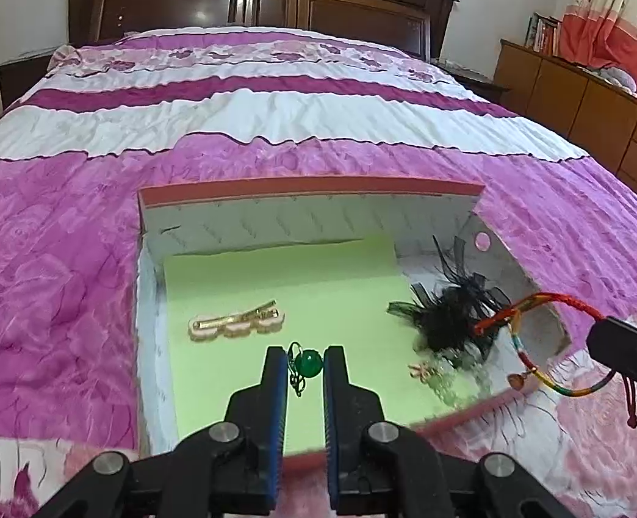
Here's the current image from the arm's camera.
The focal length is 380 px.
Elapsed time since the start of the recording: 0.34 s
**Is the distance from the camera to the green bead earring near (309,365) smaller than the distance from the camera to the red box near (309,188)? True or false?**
True

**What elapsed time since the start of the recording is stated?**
0.34 s

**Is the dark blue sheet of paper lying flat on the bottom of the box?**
The sheet of paper in the box is light green, not dark blue.

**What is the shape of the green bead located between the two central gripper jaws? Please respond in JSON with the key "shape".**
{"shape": "round"}

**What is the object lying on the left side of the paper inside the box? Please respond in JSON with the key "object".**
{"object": "hair clip"}

